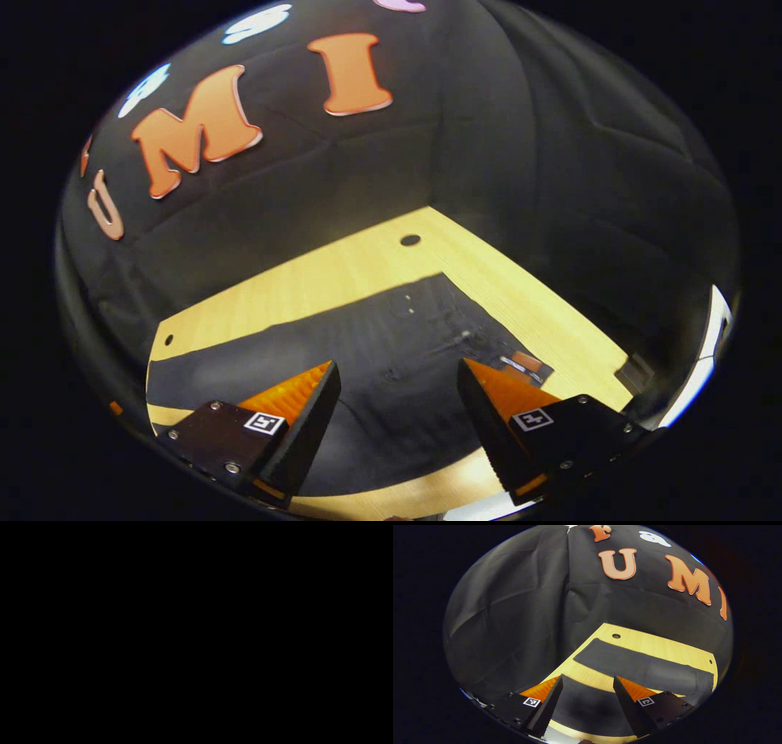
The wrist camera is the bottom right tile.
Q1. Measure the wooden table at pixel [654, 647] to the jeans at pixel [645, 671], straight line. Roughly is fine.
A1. 0.21 meters.

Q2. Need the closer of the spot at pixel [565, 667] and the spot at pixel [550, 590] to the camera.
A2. The spot at pixel [565, 667].

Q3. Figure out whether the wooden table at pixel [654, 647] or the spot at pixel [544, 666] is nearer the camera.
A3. The wooden table at pixel [654, 647].

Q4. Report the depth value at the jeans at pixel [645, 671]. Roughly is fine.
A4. 0.30 meters.

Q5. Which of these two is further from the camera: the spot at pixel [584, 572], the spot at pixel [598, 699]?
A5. The spot at pixel [584, 572].

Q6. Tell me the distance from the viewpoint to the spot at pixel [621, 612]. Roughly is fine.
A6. 0.65 meters.

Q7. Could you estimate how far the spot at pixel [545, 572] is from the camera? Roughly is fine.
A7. 0.49 meters.

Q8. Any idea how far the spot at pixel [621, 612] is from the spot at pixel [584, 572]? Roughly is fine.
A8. 0.45 meters.

